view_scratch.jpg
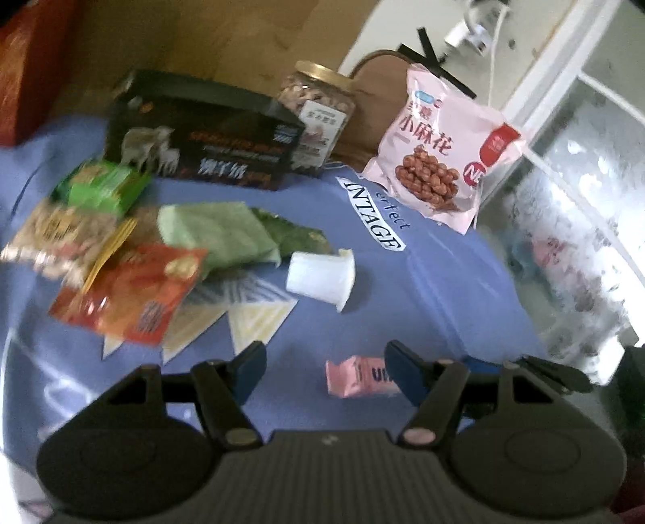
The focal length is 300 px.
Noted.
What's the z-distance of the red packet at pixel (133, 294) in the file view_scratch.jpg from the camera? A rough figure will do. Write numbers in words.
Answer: One hundred twenty-nine millimetres
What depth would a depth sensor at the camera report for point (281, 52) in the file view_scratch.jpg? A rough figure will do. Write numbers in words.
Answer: Three hundred thirty-two millimetres
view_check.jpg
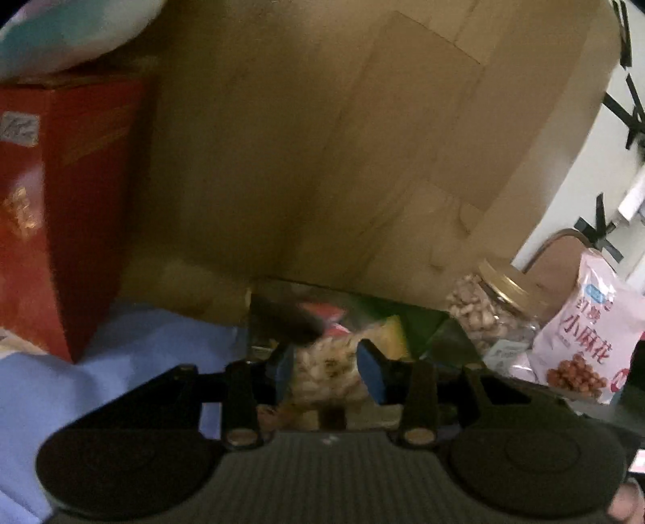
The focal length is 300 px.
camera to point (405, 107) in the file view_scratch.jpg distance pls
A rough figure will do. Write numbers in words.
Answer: Four hundred twenty-two millimetres
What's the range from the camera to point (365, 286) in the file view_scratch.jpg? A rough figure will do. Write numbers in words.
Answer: Two hundred sixty-seven millimetres
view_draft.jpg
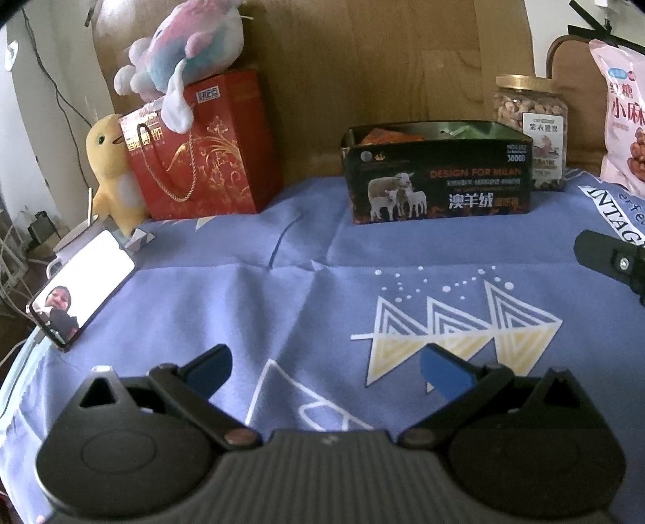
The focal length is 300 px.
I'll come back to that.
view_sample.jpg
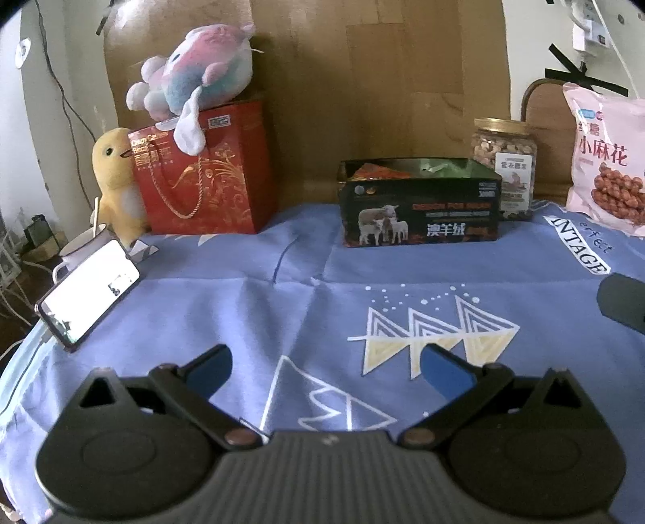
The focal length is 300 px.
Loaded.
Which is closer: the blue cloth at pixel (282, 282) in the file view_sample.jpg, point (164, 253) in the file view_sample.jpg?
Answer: The blue cloth at pixel (282, 282) in the file view_sample.jpg
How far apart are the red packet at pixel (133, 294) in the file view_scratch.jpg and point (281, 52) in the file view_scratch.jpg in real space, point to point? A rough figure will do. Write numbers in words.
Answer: Three hundred eighty-four millimetres
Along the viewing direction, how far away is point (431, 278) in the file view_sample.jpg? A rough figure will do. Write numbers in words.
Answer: Two hundred eighty-five millimetres
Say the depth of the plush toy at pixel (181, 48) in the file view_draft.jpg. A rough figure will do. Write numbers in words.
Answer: Two hundred thirty-three millimetres
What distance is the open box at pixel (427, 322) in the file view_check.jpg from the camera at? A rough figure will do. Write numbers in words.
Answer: Two hundred sixty-six millimetres
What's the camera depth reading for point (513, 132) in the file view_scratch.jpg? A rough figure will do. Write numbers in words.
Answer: Three hundred eighty-five millimetres
